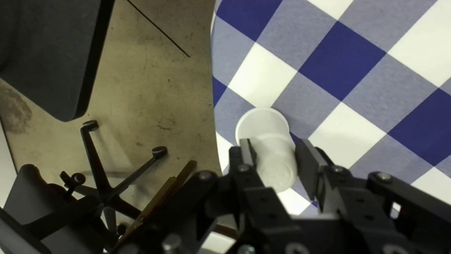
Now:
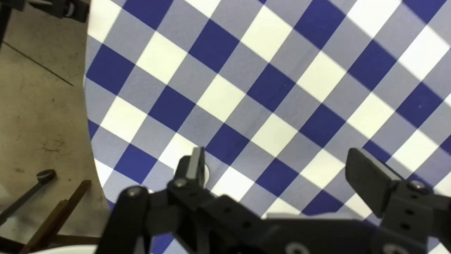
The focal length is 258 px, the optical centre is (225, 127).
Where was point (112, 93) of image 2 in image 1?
[248, 38]
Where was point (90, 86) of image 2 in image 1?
[219, 29]
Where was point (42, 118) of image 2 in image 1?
[159, 98]
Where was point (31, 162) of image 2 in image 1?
[149, 138]
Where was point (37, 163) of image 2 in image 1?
[153, 139]
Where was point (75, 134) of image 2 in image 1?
[185, 115]
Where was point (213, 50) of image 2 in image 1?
out of view
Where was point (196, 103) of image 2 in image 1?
[386, 52]
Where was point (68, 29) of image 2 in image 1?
[185, 10]
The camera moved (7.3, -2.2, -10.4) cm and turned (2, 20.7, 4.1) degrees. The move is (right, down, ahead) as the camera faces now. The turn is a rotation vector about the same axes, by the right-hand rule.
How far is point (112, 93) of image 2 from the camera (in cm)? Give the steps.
Match in image 1: (248, 38)
Lens distortion: small
Without the rotation = (248, 38) rotated by (-2, -20.7, -4.1) degrees = (147, 47)
Disparity in y = 47 - 93 = -46 px
Pixels from centre = 47 - 127 = -80 px
Depth = (focal length × move down - pixels from centre × move ahead) / disparity = (258 × (-2.2) - (-80) × (-10.4)) / (-46) = (-567.6 - 832) / (-46) = -1399.6 / (-46) = 30.4 cm
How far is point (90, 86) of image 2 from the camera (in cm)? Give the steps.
Match in image 1: (219, 29)
Lens distortion: small
Without the rotation = (219, 29) rotated by (-2, -20.7, -4.1) degrees = (114, 36)
Disparity in y = 36 - 86 = -50 px
Pixels from centre = 36 - 127 = -91 px
Depth = (focal length × move down - pixels from centre × move ahead) / disparity = (258 × (-2.2) - (-91) × (-10.4)) / (-50) = (-567.6 - 946.4) / (-50) = -1514 / (-50) = 30.3 cm
